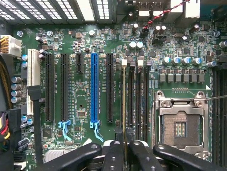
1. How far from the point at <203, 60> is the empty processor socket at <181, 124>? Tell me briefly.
Going straight from the empty processor socket at <181, 124> to the point at <203, 60> covers 0.093 m.
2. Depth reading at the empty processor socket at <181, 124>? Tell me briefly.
The empty processor socket at <181, 124> sits 0.188 m from the camera.
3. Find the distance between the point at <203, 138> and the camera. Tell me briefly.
The camera sees the point at <203, 138> at a depth of 0.187 m.
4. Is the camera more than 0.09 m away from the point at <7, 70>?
Yes.
